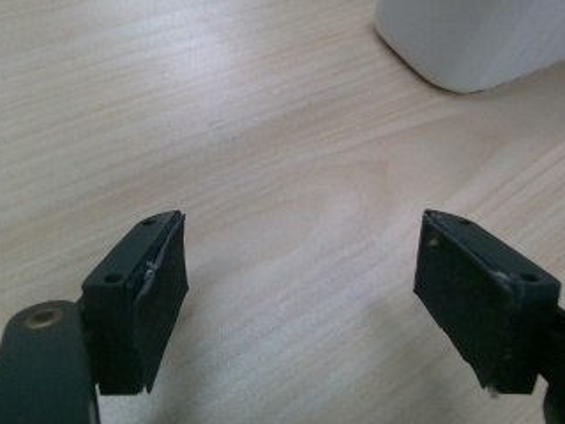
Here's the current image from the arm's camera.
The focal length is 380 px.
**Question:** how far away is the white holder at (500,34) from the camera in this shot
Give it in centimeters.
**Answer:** ~14.2 cm

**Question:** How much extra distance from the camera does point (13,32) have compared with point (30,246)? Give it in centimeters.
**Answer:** ~5.0 cm

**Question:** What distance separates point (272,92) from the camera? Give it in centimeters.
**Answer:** ~16.1 cm

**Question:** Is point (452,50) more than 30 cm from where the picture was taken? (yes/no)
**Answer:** no

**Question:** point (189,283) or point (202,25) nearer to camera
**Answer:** point (189,283)

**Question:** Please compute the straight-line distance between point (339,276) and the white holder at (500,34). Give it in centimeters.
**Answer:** ~10.7 cm

